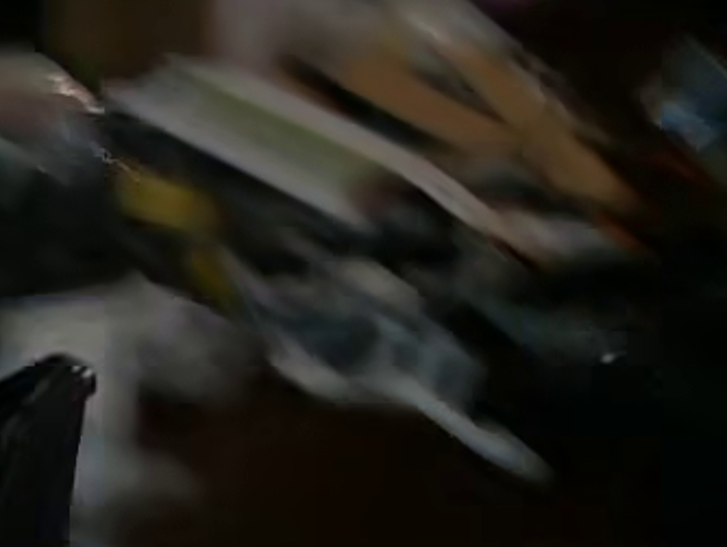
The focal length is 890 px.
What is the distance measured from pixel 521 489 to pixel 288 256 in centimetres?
15.4

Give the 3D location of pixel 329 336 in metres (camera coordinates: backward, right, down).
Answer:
(-0.402, -0.016, 0.028)

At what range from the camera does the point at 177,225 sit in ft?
1.250

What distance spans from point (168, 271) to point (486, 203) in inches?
8.13

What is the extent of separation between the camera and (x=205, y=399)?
36.3cm

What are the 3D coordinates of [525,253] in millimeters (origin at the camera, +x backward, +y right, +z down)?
(-489, 86, -11)

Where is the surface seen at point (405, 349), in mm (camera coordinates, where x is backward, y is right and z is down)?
(-408, 19, 34)

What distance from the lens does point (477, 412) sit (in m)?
0.383

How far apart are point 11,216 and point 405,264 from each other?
193 millimetres

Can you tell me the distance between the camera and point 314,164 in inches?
17.92

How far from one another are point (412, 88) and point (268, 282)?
0.214 meters

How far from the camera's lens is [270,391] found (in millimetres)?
375

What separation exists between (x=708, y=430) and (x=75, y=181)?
12.53 inches

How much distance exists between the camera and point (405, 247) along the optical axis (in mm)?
447

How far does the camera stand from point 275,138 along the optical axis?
466 mm

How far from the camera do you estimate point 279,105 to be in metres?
0.484

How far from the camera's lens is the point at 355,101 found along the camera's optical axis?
0.562 m
